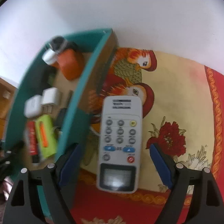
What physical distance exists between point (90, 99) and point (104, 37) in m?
0.11

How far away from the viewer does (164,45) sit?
146 millimetres

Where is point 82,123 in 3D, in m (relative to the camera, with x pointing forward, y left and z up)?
(0.138, 0.040, -0.015)

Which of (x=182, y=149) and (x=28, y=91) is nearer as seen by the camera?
(x=182, y=149)

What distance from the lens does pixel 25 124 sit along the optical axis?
0.19 metres

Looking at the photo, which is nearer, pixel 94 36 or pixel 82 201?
pixel 82 201

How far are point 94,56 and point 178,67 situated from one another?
159 mm

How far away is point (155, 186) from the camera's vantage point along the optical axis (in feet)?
0.39

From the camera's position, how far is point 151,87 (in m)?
0.16

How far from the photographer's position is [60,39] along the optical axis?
14.7cm

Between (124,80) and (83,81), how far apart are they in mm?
77

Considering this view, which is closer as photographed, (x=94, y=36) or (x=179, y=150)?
(x=179, y=150)

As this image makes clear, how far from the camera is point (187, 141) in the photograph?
0.417ft

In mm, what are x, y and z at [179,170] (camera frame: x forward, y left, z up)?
(58, -49, -43)

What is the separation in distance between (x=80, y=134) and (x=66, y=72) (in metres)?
0.11

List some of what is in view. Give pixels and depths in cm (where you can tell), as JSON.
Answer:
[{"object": "box", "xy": [78, 96], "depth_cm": 12.2}, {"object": "grey remote control", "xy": [120, 137]}]

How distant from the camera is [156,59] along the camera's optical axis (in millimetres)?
176

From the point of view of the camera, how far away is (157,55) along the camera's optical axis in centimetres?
17.7
